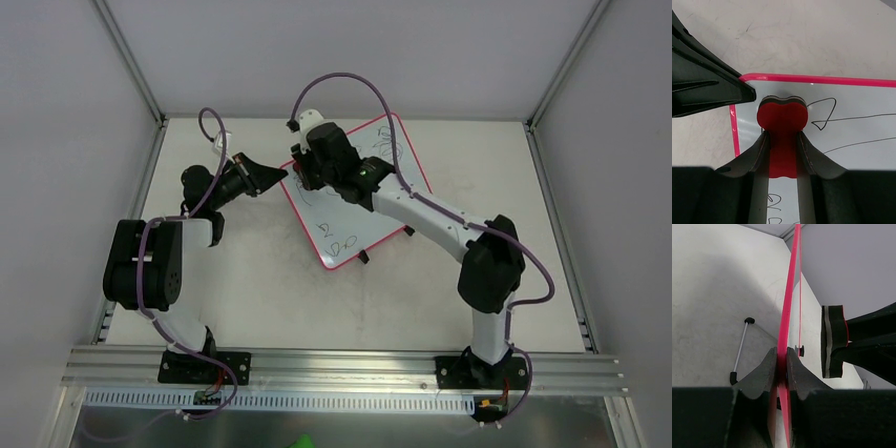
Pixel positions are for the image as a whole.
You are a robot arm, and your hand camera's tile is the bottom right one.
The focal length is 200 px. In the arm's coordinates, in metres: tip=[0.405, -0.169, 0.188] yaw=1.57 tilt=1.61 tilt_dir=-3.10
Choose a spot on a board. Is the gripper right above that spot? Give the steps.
Board: at (790, 301)
Going straight down, the gripper lands at: (675, 409)
Error right in the image: about -0.009 m (as if seen from straight overhead; perspective puts the point's pixel right of the landing spot)
Error up in the image: about 0.038 m
Image right, in the arm's axes = (cos(yaw), sin(yaw)) = (cos(1.57), sin(1.57)) = (0.001, 1.000)
Image up, in the arm's axes = (-sin(yaw), cos(yaw)) = (-1.000, 0.001)
Move = error right * image right + error up * image up = -0.009 * (0.001, 1.000) + 0.038 * (-1.000, 0.001) = (-0.038, -0.009) m
New position = tip + move = (0.405, -0.169) + (-0.038, -0.009) = (0.367, -0.178) m
Length of the move = sqrt((-0.038)^2 + (-0.009)^2) = 0.039 m
Lined up (within 0.02 m)? 0.039 >= 0.02, so no
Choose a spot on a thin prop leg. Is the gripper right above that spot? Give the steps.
Thin prop leg: at (742, 339)
Going straight down, the gripper lands at: (675, 409)
Error right in the image: about 0.074 m
Error up in the image: about 0.154 m
Image right, in the arm's axes = (cos(yaw), sin(yaw)) = (cos(1.57), sin(1.57)) = (0.001, 1.000)
Image up, in the arm's axes = (-sin(yaw), cos(yaw)) = (-1.000, 0.001)
Move = error right * image right + error up * image up = 0.074 * (0.001, 1.000) + 0.154 * (-1.000, 0.001) = (-0.154, 0.074) m
New position = tip + move = (0.405, -0.169) + (-0.154, 0.074) = (0.251, -0.095) m
Length of the move = sqrt((-0.154)^2 + 0.074^2) = 0.171 m
Lined up (within 0.02 m)? 0.171 >= 0.02, so no
